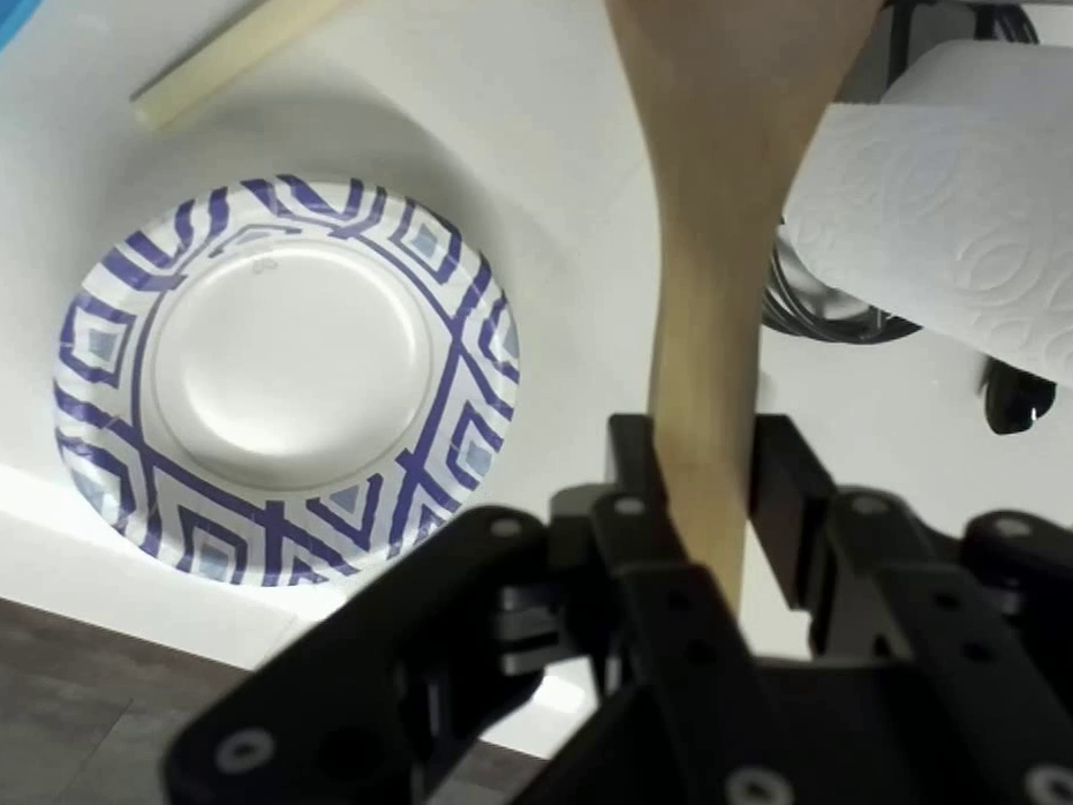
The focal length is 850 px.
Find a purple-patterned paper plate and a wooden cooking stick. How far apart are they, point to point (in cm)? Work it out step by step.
Purple-patterned paper plate: at (287, 528), depth ≈ 31.6 cm
Wooden cooking stick: at (713, 240), depth ≈ 16.0 cm
Gap in the image plane ≈ 15.1 cm
Depth gap = 31.6 - 16.0 = 15.6 cm
Straight-line distance = sqrt(gap in the image plane^2 + depth gap^2) = sqrt(15.1^2 + 15.6^2) = 21.7 cm
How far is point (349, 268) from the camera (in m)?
0.303
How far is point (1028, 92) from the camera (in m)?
0.252
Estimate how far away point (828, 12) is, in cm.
15.4
